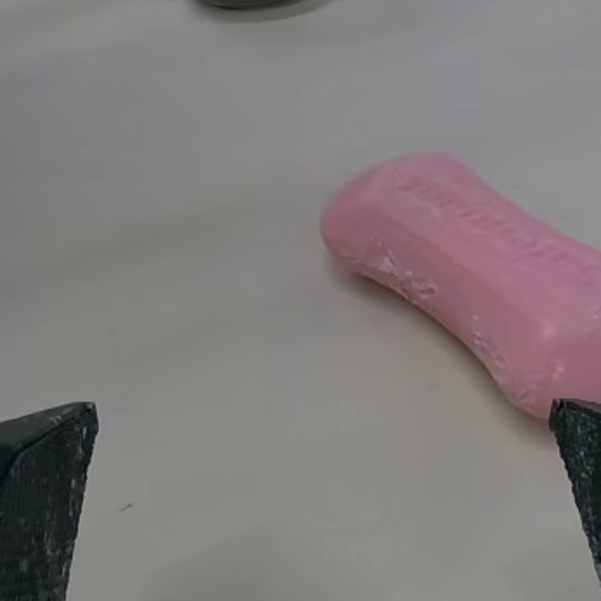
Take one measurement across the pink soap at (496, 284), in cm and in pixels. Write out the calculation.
Actual size ~ 3.5 cm
Edge pixels: (455, 337), (545, 224)
Apparent size = sqrt((545 - 455)**2 + (337 - 224)**2) = 144 px
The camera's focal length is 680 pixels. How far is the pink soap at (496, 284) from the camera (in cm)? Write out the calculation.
Distance from the camera = focal length * actual size / apparent size = 680 * 3.5 / 144 = 16.5 cm
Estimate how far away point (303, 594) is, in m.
0.123
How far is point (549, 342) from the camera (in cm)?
14.0
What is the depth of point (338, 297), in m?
0.184
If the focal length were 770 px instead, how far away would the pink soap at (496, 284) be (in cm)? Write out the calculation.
Distance from the camera = focal length * actual size / apparent size = 770 * 3.5 / 144 = 18.7 cm
